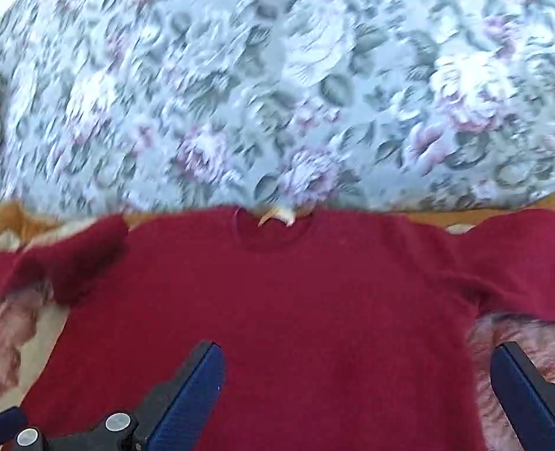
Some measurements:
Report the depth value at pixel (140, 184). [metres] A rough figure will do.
0.53 metres
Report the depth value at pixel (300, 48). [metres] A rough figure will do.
0.46 metres
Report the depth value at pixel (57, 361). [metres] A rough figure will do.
0.27 metres
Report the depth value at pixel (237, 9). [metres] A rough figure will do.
0.47 metres
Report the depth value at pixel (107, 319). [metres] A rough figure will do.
0.31 metres
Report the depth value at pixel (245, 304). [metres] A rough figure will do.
0.31 metres
